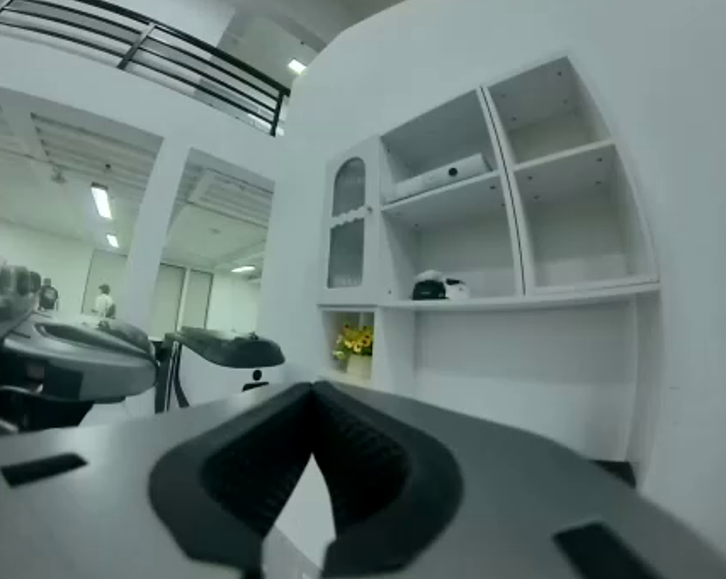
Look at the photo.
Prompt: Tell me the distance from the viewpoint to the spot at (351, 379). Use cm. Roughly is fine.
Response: 90cm or so.

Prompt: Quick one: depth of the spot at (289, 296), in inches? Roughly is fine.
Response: 62in or so.

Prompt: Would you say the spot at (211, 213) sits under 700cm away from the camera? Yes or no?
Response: Yes

